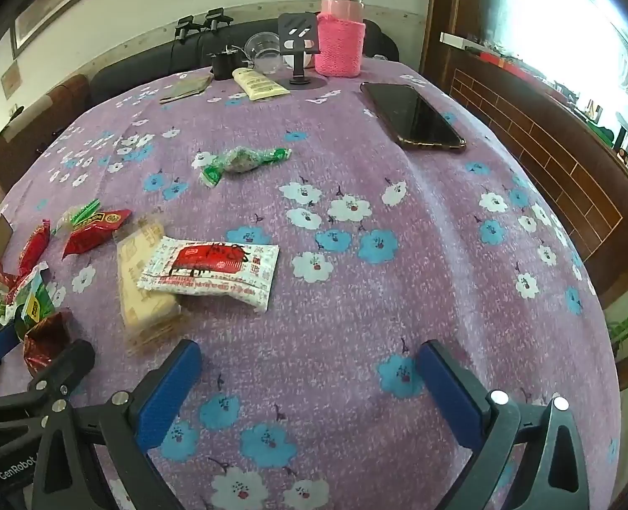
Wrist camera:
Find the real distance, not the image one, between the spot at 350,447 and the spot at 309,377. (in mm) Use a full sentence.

The distance separating the spot at 350,447 and the spot at 309,377 is roughly 36 millimetres.

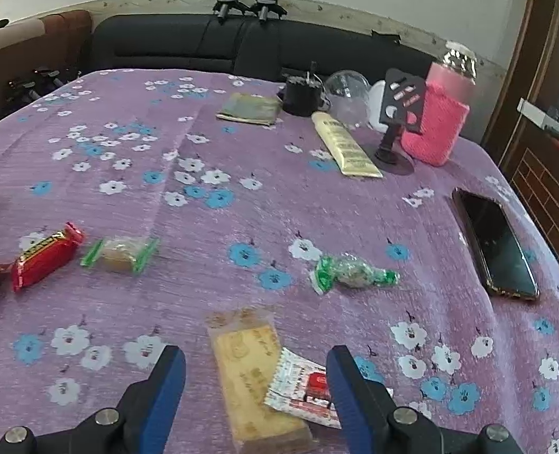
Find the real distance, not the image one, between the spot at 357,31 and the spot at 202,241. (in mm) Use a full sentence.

The distance separating the spot at 357,31 and the spot at 202,241 is roughly 1571 millimetres.

